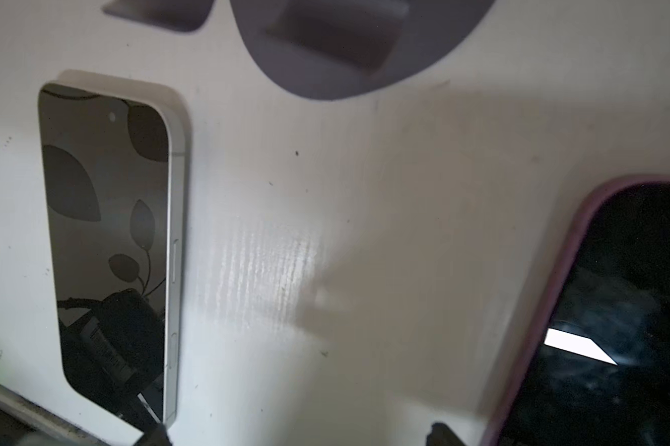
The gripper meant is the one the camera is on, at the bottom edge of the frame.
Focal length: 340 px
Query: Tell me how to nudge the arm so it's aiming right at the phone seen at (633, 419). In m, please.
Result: 0.089 m right and 0.009 m up
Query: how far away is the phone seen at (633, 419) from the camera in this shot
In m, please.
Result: 0.089 m
